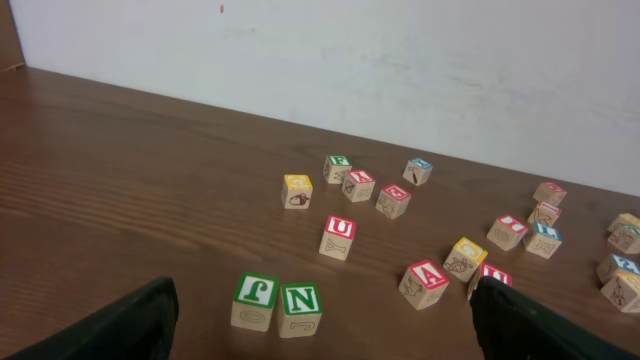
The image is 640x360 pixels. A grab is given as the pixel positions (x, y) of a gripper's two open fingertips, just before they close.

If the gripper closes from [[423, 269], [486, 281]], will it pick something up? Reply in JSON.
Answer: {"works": false, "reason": "misses"}

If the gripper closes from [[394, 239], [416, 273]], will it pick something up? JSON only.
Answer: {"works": false, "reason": "finger_hits_object"}

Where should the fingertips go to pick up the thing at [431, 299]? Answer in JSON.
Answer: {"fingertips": [[384, 284], [452, 295]]}

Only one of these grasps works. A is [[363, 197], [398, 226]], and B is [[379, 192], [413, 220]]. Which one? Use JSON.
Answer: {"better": "B", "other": "blocked"}

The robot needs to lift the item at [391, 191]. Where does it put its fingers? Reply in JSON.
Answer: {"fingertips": [[363, 202], [416, 211]]}

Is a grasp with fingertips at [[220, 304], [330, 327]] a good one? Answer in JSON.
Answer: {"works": true}

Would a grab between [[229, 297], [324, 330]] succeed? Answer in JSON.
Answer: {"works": true}

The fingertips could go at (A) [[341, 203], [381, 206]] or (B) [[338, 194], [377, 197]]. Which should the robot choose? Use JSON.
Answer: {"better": "B", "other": "slips"}

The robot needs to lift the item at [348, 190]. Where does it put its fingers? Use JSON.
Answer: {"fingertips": [[334, 186], [377, 195]]}

